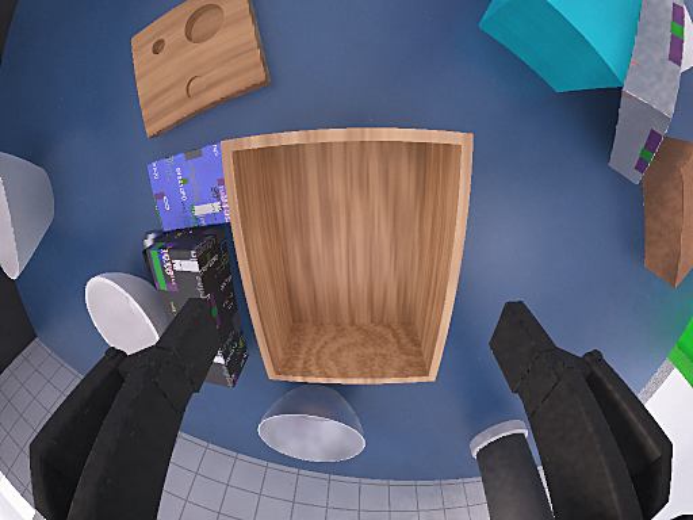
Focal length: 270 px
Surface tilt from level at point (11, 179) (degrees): 70
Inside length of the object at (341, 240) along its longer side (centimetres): 13.3
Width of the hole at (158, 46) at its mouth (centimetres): 1.3
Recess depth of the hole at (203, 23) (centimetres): 0.9
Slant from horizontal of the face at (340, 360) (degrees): 90
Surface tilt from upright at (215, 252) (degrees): 0
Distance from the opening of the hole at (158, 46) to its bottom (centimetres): 0.7
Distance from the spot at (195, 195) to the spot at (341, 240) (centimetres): 10.5
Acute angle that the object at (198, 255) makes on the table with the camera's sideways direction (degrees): 88
